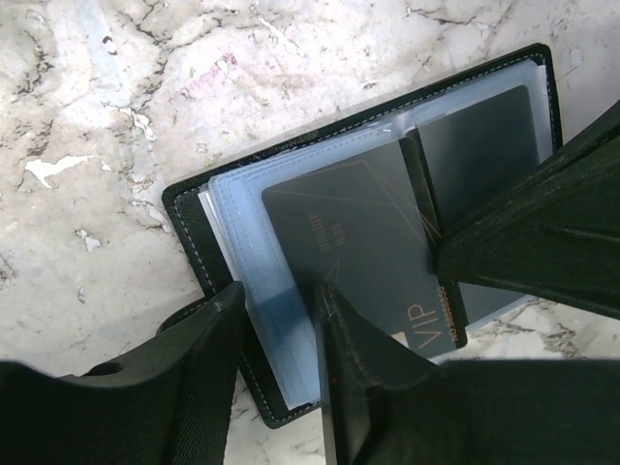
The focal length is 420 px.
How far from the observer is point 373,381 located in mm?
63

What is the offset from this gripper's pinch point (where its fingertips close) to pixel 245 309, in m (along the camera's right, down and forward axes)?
(-0.012, 0.007, 0.002)

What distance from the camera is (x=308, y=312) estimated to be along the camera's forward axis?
0.511 ft

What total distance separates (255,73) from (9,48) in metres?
0.075

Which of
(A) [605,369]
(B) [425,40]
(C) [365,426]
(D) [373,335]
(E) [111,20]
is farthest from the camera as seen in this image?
(B) [425,40]

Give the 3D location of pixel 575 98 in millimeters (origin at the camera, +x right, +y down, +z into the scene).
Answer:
(116, -59, 186)

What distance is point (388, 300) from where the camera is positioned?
0.531ft

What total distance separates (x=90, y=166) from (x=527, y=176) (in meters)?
0.142

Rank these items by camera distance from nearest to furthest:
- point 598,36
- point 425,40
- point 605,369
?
point 605,369 → point 425,40 → point 598,36

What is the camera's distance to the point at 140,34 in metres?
0.134

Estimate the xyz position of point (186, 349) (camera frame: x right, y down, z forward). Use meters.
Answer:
(-0.025, 0.024, 0.084)

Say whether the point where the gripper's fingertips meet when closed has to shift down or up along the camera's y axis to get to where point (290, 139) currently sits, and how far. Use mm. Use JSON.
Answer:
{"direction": "up", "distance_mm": 54}

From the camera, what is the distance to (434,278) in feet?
0.543

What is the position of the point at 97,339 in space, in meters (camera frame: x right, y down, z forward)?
(-0.075, 0.038, 0.144)

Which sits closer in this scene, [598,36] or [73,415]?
[73,415]

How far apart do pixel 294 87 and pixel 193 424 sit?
0.114 m

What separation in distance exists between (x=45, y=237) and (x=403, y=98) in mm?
135

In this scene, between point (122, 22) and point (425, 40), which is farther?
point (425, 40)

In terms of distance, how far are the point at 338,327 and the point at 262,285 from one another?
0.185 ft

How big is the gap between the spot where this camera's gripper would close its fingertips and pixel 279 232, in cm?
2.0

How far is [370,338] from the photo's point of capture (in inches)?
3.60

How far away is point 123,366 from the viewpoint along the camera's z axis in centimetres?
7.4

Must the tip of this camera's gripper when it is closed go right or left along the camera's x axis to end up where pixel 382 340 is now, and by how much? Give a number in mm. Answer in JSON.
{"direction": "right", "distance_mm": 27}

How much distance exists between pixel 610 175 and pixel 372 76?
0.084m

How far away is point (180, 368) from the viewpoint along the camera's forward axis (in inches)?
2.99

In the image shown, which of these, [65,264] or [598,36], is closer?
[65,264]

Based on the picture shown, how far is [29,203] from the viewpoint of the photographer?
0.132 meters
